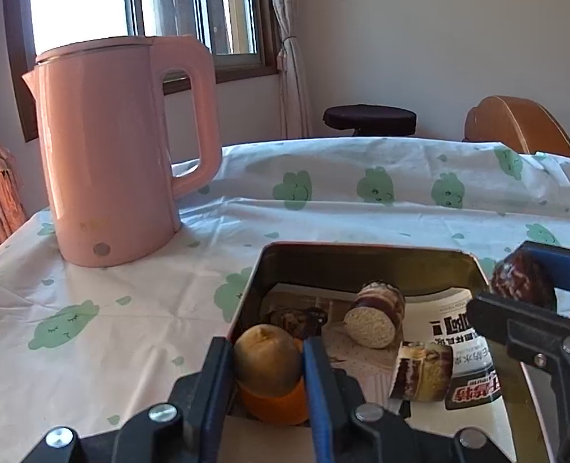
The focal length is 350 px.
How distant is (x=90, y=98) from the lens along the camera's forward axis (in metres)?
0.248

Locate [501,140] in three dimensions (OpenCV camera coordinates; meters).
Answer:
(0.994, -0.434, 1.320)

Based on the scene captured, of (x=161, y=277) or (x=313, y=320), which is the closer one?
(x=313, y=320)

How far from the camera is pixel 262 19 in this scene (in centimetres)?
197.8

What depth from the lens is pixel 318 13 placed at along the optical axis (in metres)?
2.170

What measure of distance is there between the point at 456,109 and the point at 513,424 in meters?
2.526

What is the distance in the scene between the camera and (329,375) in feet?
0.301

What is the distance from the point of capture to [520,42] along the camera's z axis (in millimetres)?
1739

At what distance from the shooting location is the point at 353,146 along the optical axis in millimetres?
416

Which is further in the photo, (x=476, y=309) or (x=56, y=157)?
(x=56, y=157)

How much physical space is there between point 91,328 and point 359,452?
0.229 metres

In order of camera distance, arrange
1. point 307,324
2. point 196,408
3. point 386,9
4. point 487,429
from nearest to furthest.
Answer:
point 196,408
point 487,429
point 307,324
point 386,9

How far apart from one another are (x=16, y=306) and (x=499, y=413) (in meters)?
0.371

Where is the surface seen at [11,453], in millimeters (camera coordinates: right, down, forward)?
(-158, 125, 120)

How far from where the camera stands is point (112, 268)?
298mm

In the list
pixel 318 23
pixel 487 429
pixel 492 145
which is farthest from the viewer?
pixel 318 23

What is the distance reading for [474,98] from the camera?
6.802 ft

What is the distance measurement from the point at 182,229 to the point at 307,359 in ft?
0.951

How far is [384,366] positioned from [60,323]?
24.4 centimetres

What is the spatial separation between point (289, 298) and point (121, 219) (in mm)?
174

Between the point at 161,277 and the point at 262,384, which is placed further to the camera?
the point at 161,277

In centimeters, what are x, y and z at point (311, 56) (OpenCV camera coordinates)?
(21.2, -131.1, 233.5)

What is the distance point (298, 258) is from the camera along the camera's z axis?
0.790 feet
